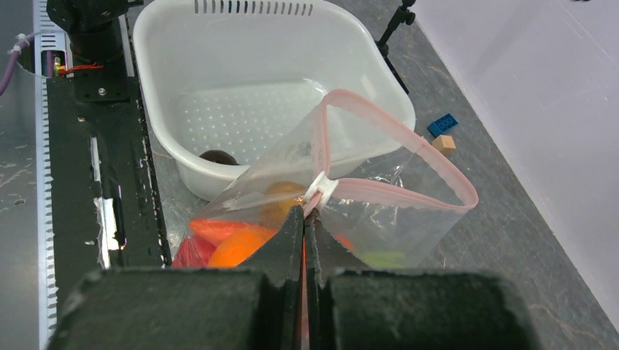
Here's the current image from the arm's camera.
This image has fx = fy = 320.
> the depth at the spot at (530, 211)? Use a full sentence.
In camera coordinates, the spot at (530, 211) has a depth of 64.8cm.
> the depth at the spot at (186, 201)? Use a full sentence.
In camera coordinates, the spot at (186, 201) has a depth of 44.2cm.
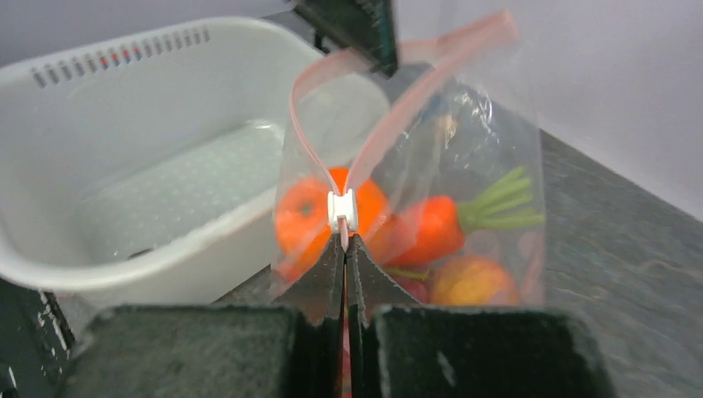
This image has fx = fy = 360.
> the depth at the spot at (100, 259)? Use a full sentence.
In camera coordinates, the spot at (100, 259) has a depth of 37.3cm.
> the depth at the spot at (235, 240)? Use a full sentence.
In camera coordinates, the spot at (235, 240) has a depth of 26.1cm.
